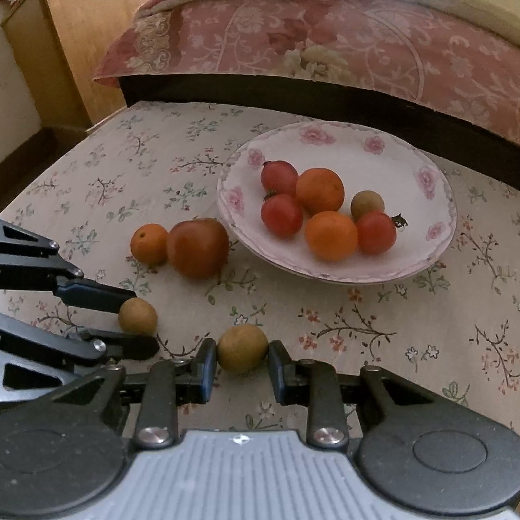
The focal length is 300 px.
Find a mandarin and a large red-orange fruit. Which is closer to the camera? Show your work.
Mandarin: at (149, 244), depth ≈ 20.9 cm
Large red-orange fruit: at (197, 248), depth ≈ 18.5 cm
Depths: 18.5 < 20.9
Closer: large red-orange fruit
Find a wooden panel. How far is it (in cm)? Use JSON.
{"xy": [69, 60], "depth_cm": 54.1}
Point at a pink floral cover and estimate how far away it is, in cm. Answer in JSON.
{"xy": [317, 40], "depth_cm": 23.8}
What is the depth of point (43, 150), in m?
0.961
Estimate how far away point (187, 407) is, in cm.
16.2
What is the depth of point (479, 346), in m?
0.147
